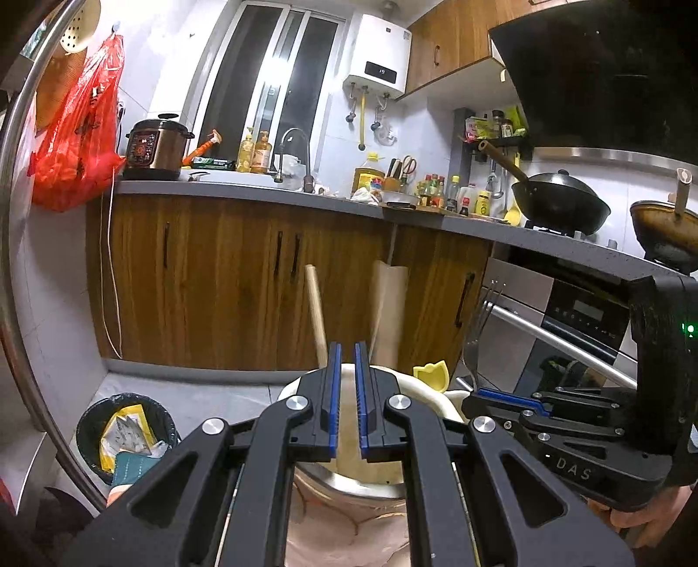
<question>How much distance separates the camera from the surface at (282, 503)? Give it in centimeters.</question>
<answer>4.8 cm</answer>
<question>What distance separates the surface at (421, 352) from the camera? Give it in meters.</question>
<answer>0.837 m</answer>
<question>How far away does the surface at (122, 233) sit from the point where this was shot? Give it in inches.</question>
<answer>26.8 in</answer>
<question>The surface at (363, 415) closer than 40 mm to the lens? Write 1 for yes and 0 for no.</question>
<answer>0</answer>
